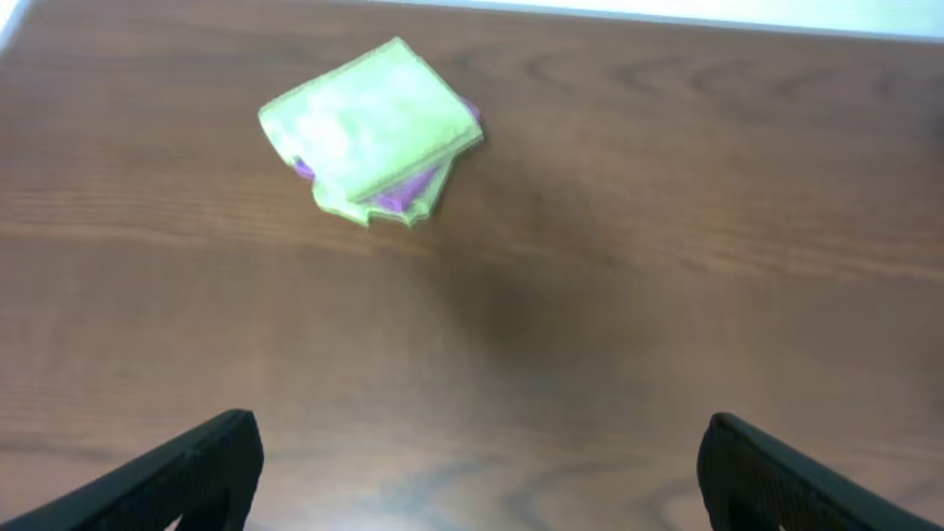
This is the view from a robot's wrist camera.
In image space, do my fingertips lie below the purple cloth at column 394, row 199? Yes.
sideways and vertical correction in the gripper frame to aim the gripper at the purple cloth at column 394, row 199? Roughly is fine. The gripper should go 0.07 metres left and 0.06 metres down.
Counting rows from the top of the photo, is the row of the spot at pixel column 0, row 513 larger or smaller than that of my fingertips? The row number is larger for the spot at pixel column 0, row 513.
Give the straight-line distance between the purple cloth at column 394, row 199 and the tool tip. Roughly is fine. Estimated at 0.35 metres.
